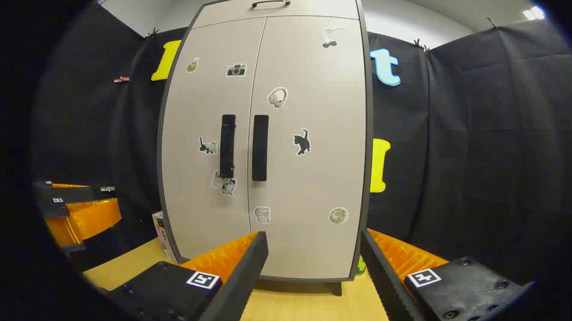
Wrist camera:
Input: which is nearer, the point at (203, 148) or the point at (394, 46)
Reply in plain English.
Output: In the comparison between the point at (203, 148) and the point at (394, 46), the closer to the camera is the point at (203, 148).
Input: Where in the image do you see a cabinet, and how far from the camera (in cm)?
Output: (263, 137), 37.3 cm
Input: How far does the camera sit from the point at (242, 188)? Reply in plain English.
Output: From the lens, the point at (242, 188) is about 42.1 cm away.
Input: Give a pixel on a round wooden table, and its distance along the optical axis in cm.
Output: I can't see the round wooden table here.
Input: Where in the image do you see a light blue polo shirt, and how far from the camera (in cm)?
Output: This photo doesn't show any light blue polo shirt.
